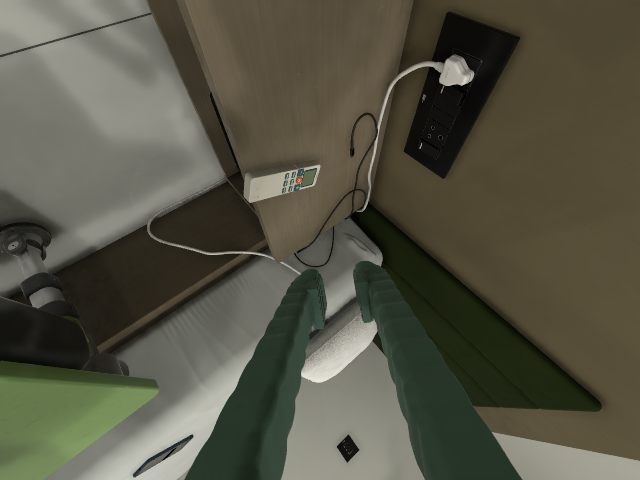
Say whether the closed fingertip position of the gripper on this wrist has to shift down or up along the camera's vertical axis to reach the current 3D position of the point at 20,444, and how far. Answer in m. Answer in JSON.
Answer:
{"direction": "down", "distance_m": 0.253}

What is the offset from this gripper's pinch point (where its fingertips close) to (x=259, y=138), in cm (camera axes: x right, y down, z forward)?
(-11.0, -19.9, 17.7)

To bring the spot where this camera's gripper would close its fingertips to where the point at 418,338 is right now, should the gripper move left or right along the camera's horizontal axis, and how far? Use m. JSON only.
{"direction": "right", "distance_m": 0.025}

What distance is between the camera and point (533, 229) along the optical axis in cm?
46.7

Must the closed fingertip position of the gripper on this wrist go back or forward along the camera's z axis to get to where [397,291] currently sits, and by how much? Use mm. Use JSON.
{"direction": "back", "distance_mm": 63}

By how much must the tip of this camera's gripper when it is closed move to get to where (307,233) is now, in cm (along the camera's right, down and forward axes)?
(-5.1, -6.1, 48.6)

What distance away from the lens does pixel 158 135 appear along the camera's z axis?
0.709 meters

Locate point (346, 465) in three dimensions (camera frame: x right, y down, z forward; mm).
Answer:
(142, 1211, 1421)

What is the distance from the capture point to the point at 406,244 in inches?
29.92

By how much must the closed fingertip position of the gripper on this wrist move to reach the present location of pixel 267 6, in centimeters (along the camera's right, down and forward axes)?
(-7.5, -30.2, 6.4)

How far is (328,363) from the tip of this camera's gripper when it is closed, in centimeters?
76.2

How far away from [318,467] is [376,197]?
1.496 meters

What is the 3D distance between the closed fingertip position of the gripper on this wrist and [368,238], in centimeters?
66.8

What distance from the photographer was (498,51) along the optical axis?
0.360 m

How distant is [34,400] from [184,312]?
402mm

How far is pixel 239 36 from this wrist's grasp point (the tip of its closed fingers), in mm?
299

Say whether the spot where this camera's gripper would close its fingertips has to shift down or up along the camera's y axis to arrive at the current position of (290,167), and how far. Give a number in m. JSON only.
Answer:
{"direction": "up", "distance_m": 0.174}

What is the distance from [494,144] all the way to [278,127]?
357 millimetres

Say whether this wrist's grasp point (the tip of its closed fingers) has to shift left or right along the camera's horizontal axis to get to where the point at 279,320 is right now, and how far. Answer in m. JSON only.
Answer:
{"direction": "left", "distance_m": 0.041}

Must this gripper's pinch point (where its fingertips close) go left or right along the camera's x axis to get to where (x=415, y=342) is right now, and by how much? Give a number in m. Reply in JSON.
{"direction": "right", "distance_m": 0.022}
